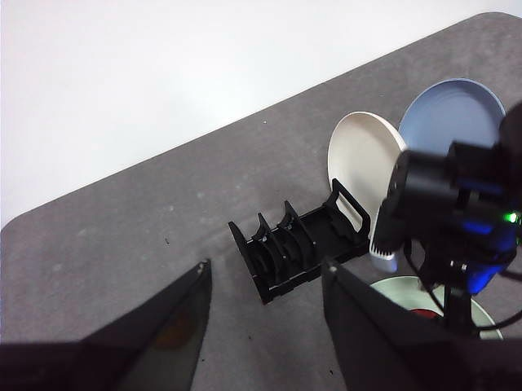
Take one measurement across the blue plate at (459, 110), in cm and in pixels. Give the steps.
Actual size ≈ 17.2 cm
Edges: (399, 125), (503, 106)
Size in pixels = √((503 - 399)² + (125 - 106)²) = 106 px
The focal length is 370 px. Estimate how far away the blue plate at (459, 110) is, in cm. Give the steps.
Depth = focal length × actual size / size in pixels = 370 × 17.2 / 106 = 60.0 cm
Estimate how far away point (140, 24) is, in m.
0.71
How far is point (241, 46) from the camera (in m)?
0.82
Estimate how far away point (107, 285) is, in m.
0.66
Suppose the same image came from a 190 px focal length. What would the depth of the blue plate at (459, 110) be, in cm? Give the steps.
Depth = focal length × actual size / size in pixels = 190 × 17.2 / 106 = 30.8 cm
